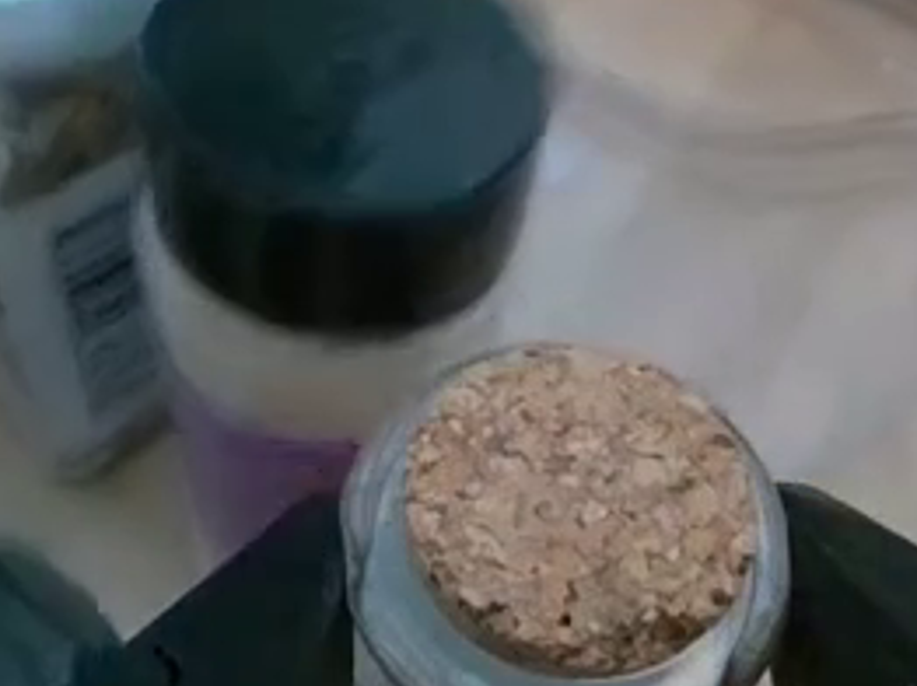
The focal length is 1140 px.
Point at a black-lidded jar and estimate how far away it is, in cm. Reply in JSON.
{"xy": [344, 68], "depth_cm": 12.4}
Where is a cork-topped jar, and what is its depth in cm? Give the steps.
Pixel: (561, 516)
Edges: (357, 623), (783, 598)
Apparent size = √((783 - 357)² + (623 - 598)²) = 427 px
Physical size ≈ 3.3 cm
Distance from the camera = focal length × physical size / apparent size = 1140 × 3.3 / 427 = 8.8 cm
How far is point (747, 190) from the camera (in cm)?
28.2
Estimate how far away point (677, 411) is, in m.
0.092
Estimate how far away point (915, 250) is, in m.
0.277
